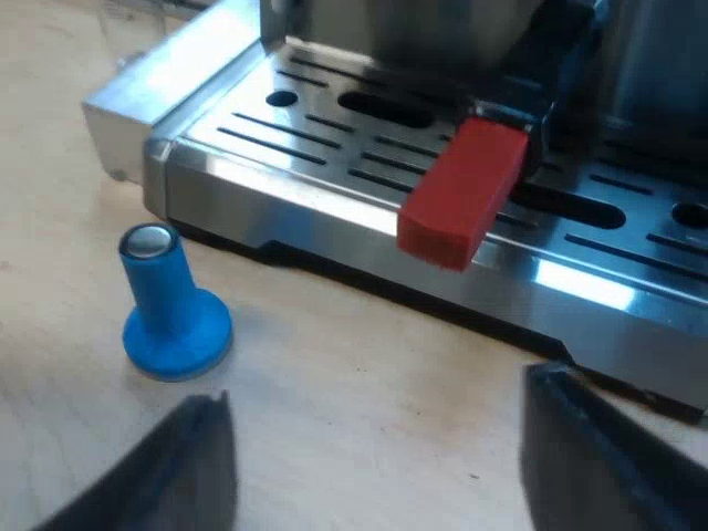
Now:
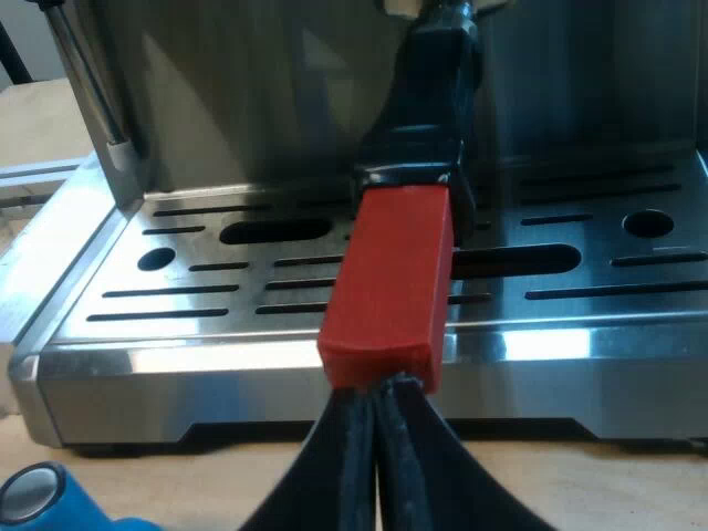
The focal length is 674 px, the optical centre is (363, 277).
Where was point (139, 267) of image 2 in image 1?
[267, 100]
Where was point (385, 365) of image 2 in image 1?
[434, 236]
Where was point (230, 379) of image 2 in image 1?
[311, 216]
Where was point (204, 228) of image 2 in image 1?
[327, 86]
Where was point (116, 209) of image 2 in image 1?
[259, 42]
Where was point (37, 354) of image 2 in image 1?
[168, 141]
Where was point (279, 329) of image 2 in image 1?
[361, 191]
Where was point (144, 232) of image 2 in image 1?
[277, 71]
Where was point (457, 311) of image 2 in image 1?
[508, 229]
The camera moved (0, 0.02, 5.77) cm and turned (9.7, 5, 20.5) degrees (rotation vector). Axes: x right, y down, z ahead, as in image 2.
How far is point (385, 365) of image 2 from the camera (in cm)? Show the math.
Same point in image 1: (434, 236)
Lens distortion: small
With the camera's turn undone = (434, 236) rotated by (-9.7, -5, -20.5) degrees = (378, 336)
Parallax in y = 336 − 365 = -29 px
Pixels from centre = 336 − 277 = 59 px
Depth = (focal length × move down − pixels from centre × move ahead) / parallax = (674 × 0.02 − 59 × 5.77) / (-29) = (13.48 − 340.43) / (-29) = -326.95 / (-29) = 11.3 cm
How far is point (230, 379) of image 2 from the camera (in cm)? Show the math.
Same point in image 1: (311, 216)
Lens distortion: small
With the camera's turn undone = (311, 216) rotated by (-9.7, -5, -20.5) degrees = (254, 361)
Parallax in x = 254 − 230 = 24 px
Pixels from centre = 254 − 363 = -109 px
Depth = (focal length × move right − pixels from centre × move ahead) / parallax = (674 × 0 − (-109) × 5.77) / 24 = (0 − (-628.93)) / 24 = 628.93 / 24 = 26.2 cm
